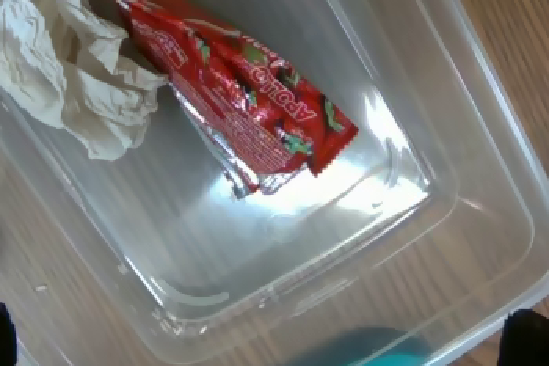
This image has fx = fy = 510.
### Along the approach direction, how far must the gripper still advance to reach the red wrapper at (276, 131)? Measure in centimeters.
13.5 centimeters

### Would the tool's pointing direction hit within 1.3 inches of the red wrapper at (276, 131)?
Yes

